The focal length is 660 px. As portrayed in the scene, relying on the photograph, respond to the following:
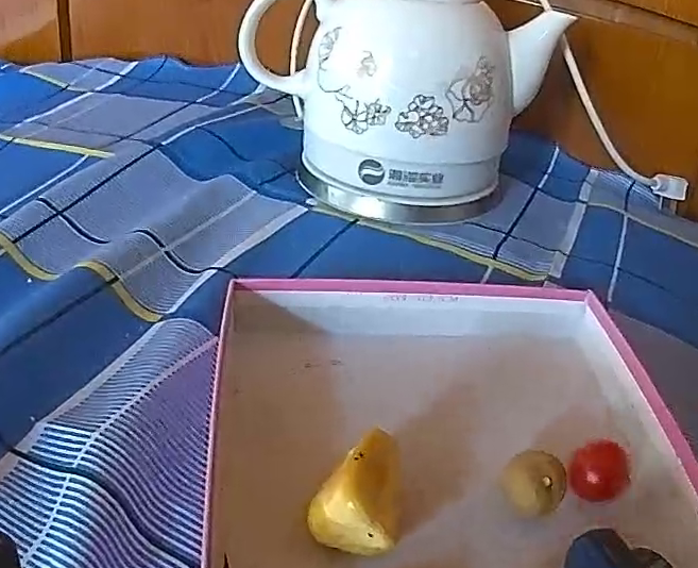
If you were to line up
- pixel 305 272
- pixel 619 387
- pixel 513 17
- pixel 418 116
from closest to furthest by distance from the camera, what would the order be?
pixel 619 387 < pixel 305 272 < pixel 418 116 < pixel 513 17

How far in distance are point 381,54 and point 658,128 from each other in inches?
11.25

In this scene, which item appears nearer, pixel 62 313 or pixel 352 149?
pixel 62 313

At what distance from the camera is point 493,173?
460 mm

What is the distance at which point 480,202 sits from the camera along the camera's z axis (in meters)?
0.456

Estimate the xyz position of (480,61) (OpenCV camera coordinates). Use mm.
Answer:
(86, -143, 398)

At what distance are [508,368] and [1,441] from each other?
0.232 metres

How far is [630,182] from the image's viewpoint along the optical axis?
22.05 inches

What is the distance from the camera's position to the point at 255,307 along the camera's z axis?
30.6 cm

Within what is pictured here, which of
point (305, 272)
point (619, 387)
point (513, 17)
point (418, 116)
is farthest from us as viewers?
point (513, 17)

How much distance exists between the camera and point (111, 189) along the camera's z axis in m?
0.416

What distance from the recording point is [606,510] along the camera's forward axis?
0.240 metres

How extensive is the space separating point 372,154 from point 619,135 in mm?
266

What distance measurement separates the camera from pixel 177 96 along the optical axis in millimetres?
632

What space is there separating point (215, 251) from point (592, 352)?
217mm

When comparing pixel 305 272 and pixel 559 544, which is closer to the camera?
pixel 559 544

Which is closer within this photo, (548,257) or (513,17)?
(548,257)

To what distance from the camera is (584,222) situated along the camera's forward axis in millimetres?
471

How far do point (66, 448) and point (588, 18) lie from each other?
0.515m

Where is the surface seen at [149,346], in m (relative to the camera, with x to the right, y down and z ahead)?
(-0.094, 0.029, 0.296)

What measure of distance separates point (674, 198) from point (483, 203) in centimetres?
19.7

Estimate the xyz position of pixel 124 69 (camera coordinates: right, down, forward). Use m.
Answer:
(-0.253, -0.252, 0.697)

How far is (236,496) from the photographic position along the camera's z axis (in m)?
0.231
